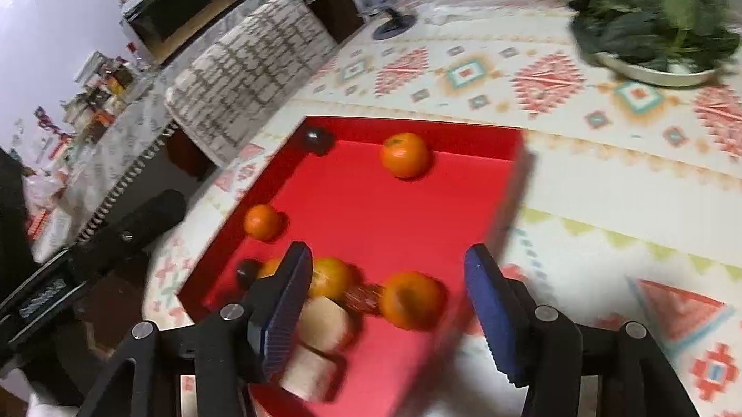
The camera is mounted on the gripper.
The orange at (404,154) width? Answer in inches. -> The true width of the orange at (404,154) is 1.5in.
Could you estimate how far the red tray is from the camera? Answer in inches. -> The distance between the lens and the red tray is 9.4in.
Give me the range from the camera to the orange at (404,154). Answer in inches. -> The distance between the lens and the orange at (404,154) is 9.6in.
